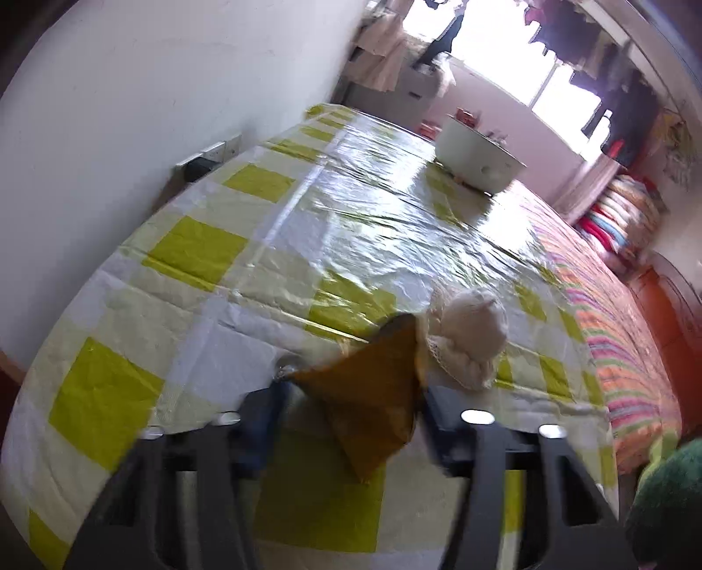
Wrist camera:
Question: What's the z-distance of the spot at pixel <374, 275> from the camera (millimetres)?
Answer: 204 millimetres.

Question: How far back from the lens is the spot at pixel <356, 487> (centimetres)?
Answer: 10.3 centimetres.

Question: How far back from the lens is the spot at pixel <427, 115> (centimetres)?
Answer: 194.8 centimetres.

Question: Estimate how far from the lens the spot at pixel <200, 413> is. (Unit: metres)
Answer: 0.099 metres.

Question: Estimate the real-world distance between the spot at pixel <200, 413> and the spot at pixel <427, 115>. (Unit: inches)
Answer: 103.0 inches.

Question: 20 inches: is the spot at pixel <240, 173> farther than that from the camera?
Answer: No.

